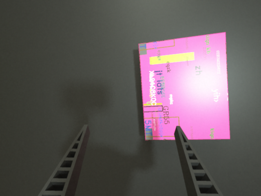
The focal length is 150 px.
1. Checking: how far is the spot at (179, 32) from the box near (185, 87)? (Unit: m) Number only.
0.075
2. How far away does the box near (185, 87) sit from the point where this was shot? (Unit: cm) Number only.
16.5
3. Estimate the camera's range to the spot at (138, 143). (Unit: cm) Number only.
21.0
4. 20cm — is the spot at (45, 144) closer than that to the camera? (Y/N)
N
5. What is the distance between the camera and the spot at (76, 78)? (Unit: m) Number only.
0.221
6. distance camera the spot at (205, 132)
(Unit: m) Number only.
0.165
